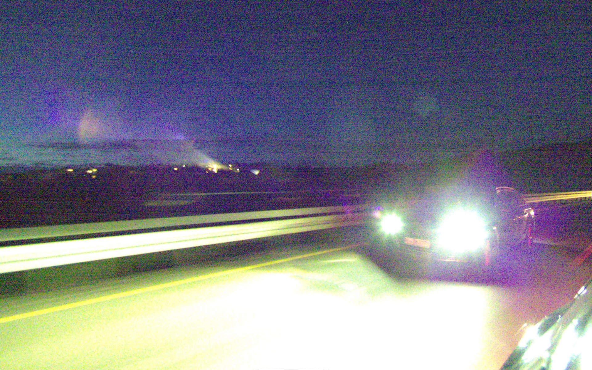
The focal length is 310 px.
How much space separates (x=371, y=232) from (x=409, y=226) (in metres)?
3.51

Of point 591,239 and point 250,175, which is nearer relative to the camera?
point 591,239

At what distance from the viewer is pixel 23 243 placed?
392 centimetres

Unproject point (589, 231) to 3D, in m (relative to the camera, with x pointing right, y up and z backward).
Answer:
(9.40, -1.51, -9.69)

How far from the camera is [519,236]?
6.31m

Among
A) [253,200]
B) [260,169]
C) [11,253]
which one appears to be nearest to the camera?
[11,253]

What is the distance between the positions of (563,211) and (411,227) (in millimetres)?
15835

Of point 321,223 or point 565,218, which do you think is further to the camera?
point 565,218

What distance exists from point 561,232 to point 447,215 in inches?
259

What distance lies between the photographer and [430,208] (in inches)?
250

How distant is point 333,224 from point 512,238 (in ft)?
12.4

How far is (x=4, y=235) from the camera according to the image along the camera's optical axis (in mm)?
3993

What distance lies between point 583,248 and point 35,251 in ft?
54.8

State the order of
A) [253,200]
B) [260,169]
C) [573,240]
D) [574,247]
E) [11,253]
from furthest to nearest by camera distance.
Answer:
[260,169] > [253,200] > [11,253] > [573,240] > [574,247]

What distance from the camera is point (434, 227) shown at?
549 cm

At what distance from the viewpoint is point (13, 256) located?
12.2 m

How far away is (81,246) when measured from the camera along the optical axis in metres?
12.4

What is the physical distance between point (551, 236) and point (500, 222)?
15.8ft

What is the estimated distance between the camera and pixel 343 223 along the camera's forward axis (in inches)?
315

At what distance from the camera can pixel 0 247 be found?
12.5 feet

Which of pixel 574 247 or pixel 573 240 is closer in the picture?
pixel 574 247

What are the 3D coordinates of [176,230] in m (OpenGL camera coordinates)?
(-2.65, -1.09, -7.05)

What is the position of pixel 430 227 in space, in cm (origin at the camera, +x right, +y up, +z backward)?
(251, -79, -555)
